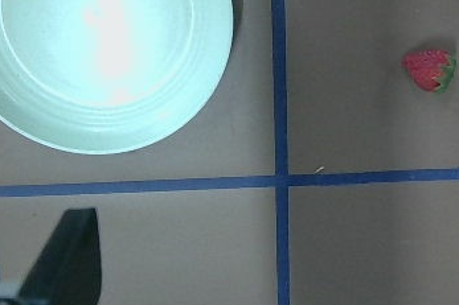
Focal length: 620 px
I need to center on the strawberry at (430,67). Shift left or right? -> Should be right.
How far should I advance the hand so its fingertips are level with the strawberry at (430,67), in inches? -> 10.9 in from the fingertips.
